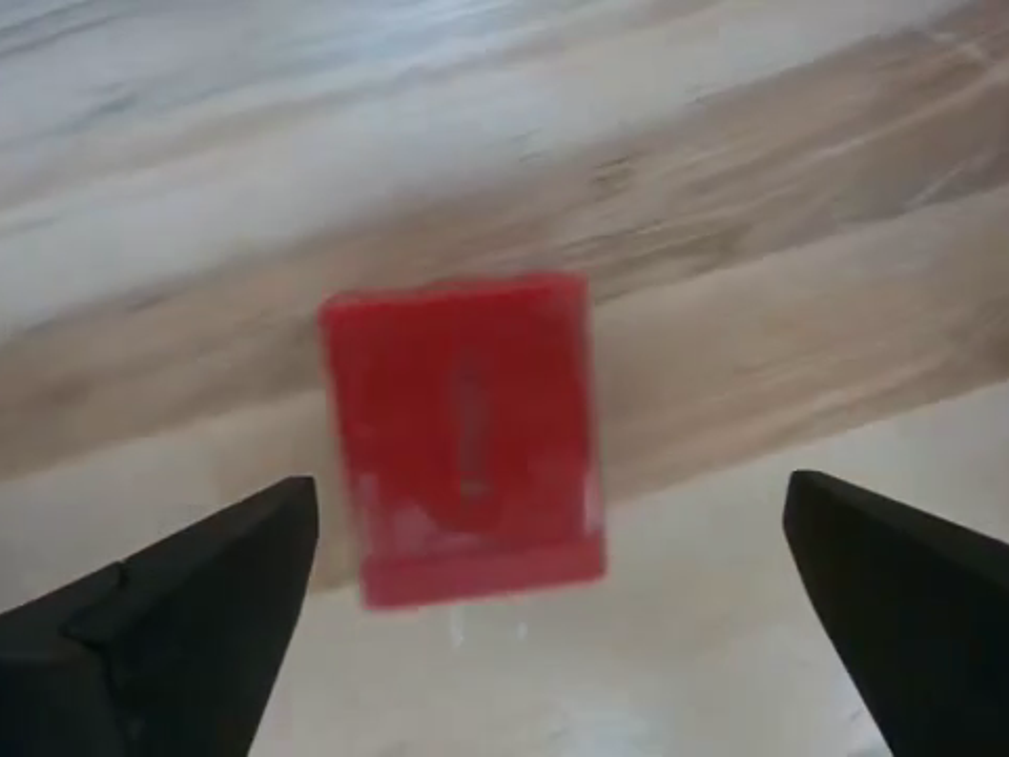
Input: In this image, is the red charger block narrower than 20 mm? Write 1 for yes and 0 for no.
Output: 0
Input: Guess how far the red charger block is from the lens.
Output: Around 121 mm.
